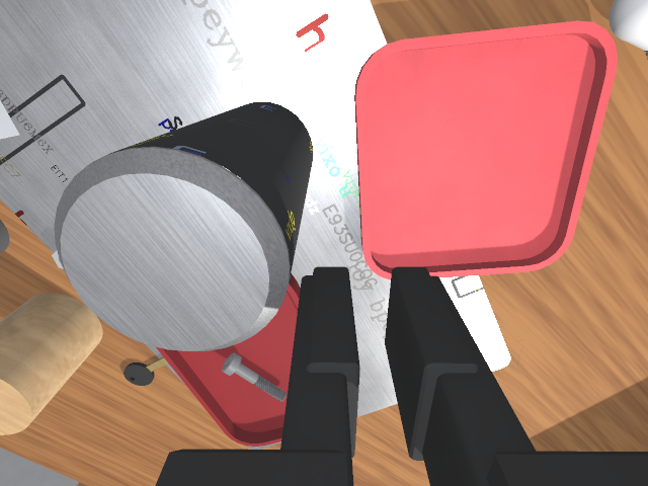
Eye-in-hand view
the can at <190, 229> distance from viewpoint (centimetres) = 7.0
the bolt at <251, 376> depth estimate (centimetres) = 25.7
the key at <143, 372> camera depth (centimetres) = 27.1
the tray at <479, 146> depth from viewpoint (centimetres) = 18.9
